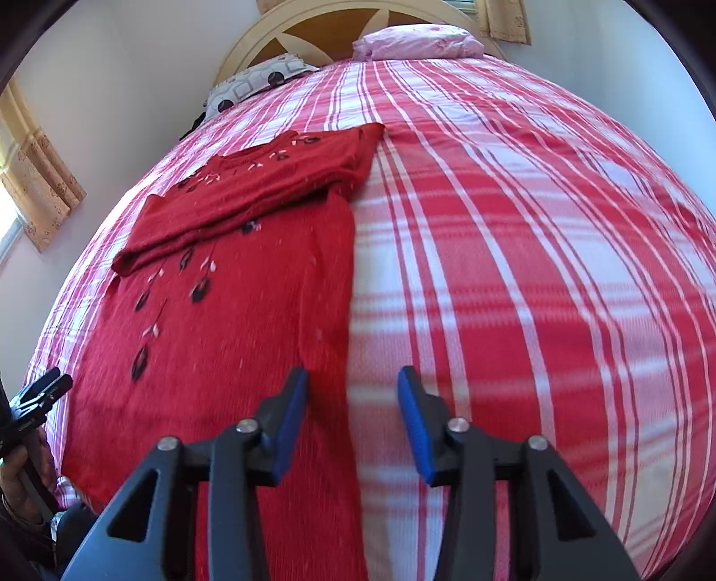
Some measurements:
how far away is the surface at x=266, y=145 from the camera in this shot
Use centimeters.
Estimated at 36.6 cm.
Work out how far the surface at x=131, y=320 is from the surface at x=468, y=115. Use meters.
That's roughly 0.518 m.
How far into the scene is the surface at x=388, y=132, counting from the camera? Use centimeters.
Roughly 30.8 cm.
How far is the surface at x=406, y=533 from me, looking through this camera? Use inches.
I'd estimate 3.5 in.
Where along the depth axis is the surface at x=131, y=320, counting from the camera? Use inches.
Estimated at 8.8 in.
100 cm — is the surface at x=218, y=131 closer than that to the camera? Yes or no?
Yes
